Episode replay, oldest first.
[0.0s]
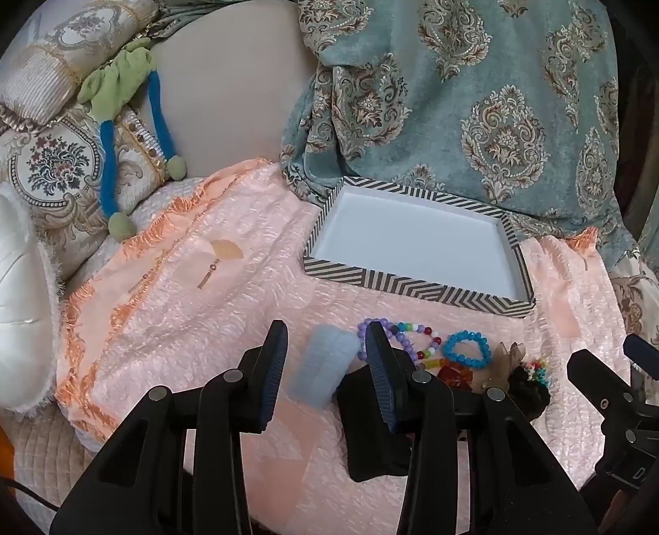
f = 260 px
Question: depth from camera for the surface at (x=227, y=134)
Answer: approximately 567 millimetres

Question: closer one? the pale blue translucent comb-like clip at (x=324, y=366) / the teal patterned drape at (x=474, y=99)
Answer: the pale blue translucent comb-like clip

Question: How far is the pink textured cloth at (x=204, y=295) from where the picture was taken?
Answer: approximately 316 millimetres

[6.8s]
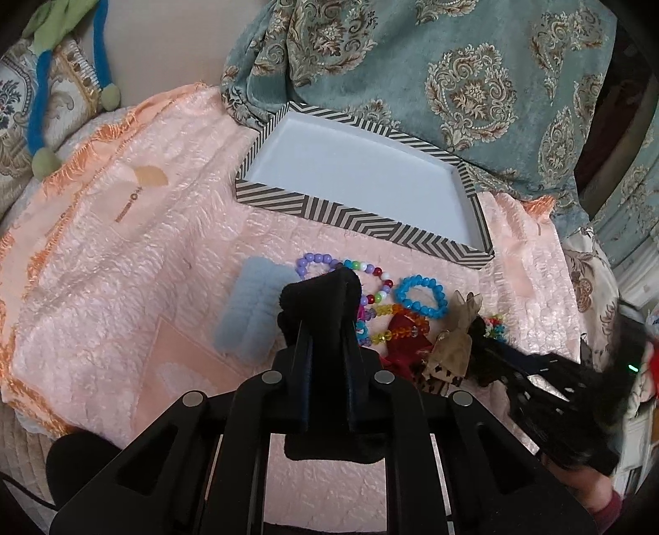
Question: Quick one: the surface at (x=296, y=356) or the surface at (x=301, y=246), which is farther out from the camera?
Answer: the surface at (x=301, y=246)

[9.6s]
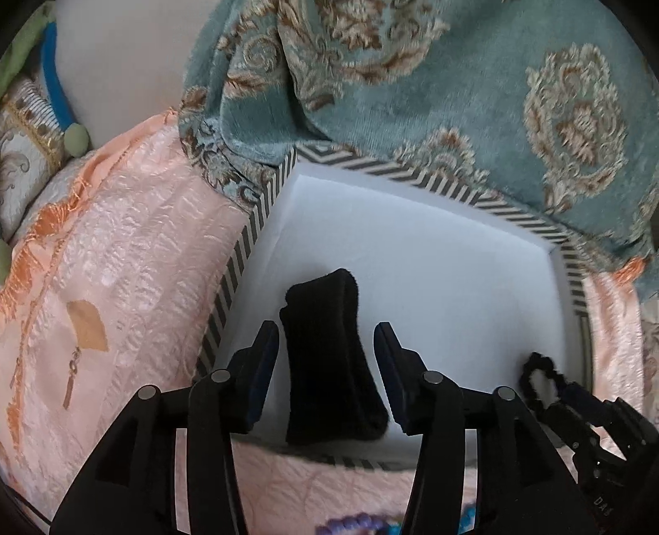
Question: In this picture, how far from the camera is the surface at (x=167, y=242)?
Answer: approximately 190 millimetres

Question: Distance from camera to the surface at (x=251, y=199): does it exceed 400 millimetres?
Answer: no

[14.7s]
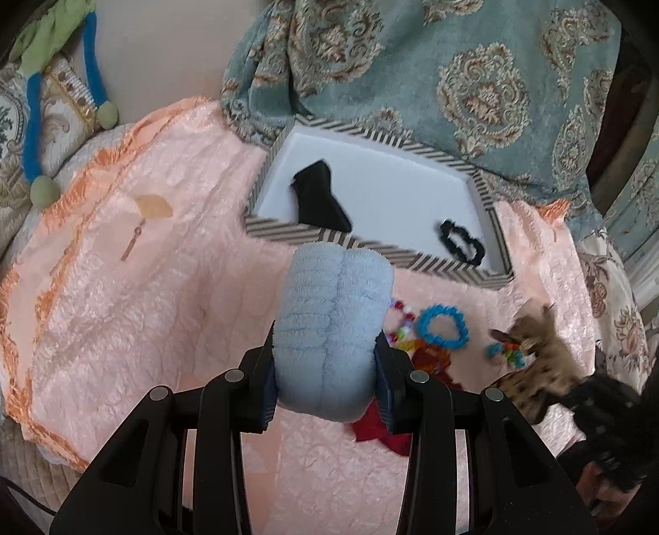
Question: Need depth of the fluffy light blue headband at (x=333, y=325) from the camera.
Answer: approximately 95 millimetres

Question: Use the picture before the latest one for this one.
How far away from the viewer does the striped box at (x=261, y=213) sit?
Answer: approximately 180 millimetres

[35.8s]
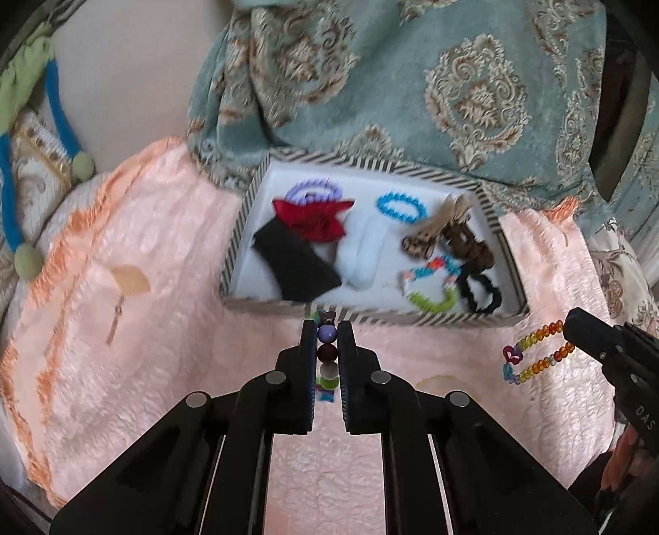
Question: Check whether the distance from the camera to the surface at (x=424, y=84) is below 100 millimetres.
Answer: no

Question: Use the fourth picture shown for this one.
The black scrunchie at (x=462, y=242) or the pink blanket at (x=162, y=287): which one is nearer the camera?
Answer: the pink blanket

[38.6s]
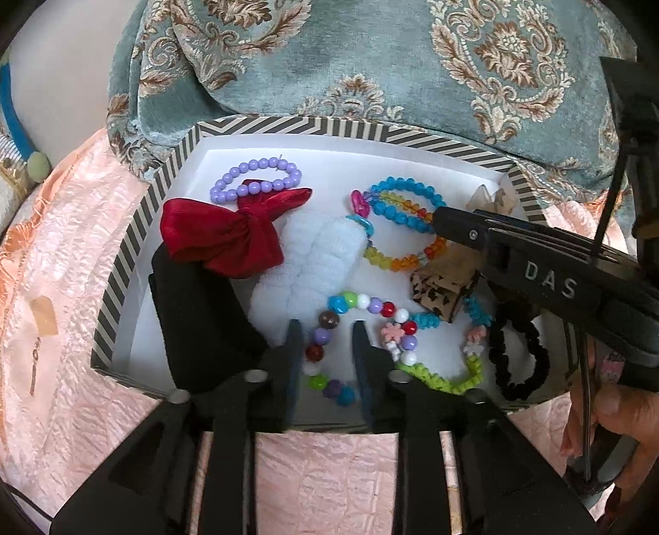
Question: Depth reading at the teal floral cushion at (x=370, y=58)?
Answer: approximately 193 millimetres

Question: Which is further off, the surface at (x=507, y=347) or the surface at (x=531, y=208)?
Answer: the surface at (x=531, y=208)

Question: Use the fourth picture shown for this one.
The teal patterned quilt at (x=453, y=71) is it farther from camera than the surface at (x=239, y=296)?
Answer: yes

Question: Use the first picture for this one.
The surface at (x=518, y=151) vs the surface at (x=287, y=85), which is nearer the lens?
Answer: the surface at (x=518, y=151)

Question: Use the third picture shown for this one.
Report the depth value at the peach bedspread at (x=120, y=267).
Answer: approximately 172 millimetres

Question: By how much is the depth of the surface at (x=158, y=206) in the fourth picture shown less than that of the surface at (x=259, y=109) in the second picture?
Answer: 104 millimetres

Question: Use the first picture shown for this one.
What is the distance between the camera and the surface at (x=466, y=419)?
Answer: approximately 62 millimetres

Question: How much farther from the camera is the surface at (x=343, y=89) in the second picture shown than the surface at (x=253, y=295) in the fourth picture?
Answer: 164 millimetres

